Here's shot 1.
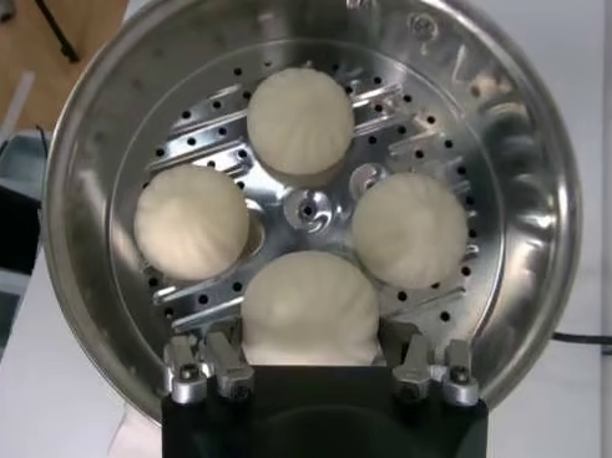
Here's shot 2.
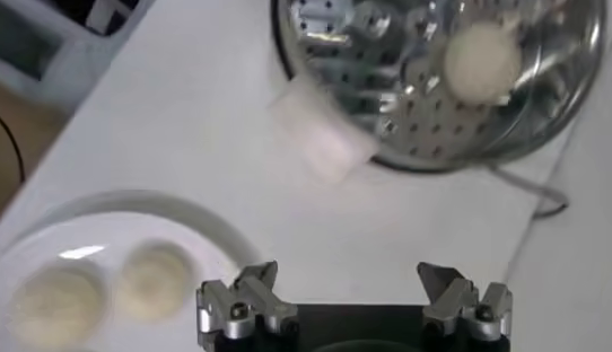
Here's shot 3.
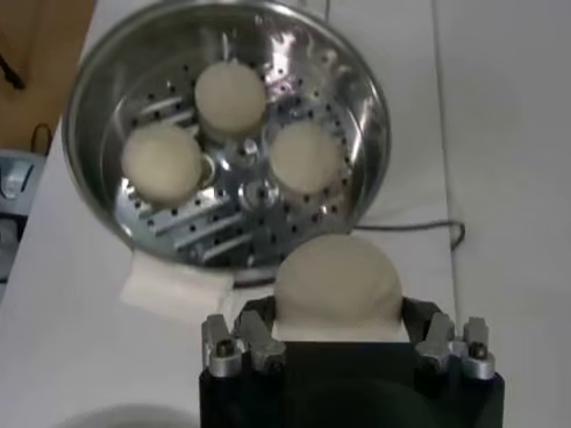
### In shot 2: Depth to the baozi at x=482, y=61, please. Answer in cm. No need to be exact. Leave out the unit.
34

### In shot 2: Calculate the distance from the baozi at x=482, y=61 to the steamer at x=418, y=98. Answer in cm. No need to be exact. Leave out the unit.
7

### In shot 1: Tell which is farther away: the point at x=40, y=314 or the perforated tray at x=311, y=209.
point at x=40, y=314

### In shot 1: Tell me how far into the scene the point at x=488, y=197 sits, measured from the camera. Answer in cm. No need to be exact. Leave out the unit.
29

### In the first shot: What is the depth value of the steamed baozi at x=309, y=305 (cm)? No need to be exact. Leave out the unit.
19

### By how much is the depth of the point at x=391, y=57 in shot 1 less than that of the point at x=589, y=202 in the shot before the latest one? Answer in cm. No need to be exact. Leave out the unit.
21

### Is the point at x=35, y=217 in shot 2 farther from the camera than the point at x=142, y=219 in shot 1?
Yes

